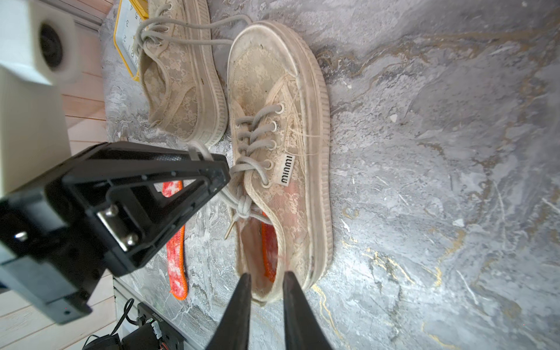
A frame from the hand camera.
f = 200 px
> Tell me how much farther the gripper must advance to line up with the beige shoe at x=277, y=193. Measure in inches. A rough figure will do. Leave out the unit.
3
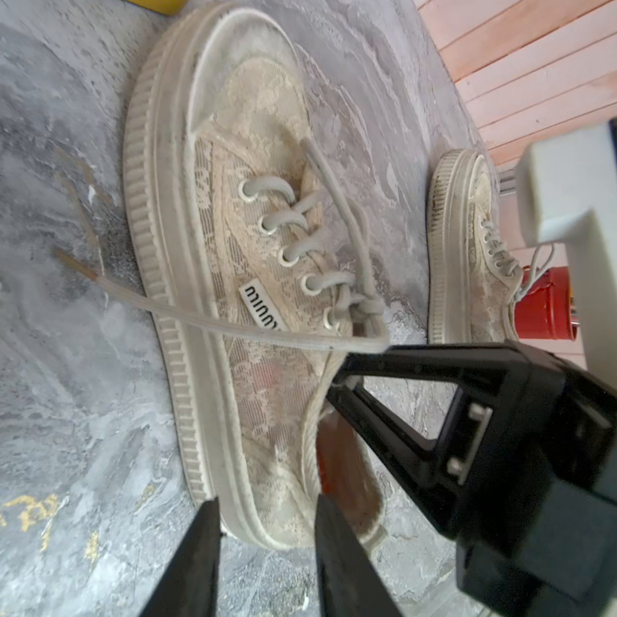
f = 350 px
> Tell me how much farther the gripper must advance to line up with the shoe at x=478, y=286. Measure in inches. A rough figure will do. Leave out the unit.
11
